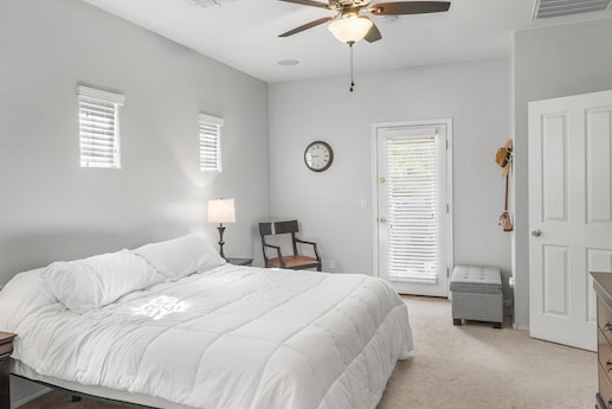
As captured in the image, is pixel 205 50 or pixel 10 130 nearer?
pixel 10 130

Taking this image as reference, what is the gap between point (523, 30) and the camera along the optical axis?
4.31 meters

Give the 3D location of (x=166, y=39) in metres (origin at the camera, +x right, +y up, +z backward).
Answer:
(-1.34, 1.57, -4.34)

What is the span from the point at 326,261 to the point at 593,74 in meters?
3.61

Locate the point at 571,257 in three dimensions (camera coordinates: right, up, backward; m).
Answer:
(2.25, -0.45, -4.01)

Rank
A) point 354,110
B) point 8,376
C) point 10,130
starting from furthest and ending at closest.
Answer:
point 354,110
point 10,130
point 8,376

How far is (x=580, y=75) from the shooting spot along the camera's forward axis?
4.18m

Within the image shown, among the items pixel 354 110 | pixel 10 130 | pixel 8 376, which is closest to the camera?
pixel 8 376

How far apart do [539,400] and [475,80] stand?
11.9 feet

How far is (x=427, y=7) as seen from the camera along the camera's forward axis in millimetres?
2908

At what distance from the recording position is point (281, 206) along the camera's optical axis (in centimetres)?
639

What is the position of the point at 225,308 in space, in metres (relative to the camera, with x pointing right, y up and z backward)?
(-0.50, -0.65, -2.86)

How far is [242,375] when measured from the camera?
83.8 inches

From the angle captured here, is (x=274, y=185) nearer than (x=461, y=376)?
No

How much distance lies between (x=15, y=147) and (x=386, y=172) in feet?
13.6

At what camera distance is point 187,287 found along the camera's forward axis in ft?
11.3

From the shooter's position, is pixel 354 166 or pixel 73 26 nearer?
pixel 73 26

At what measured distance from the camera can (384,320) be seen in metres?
3.29

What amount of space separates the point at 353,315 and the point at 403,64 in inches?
145

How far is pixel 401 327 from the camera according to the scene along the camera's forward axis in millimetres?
3601

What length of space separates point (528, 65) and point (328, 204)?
2.85 metres

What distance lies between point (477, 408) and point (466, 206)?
9.76 ft

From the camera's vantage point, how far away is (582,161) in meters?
3.90
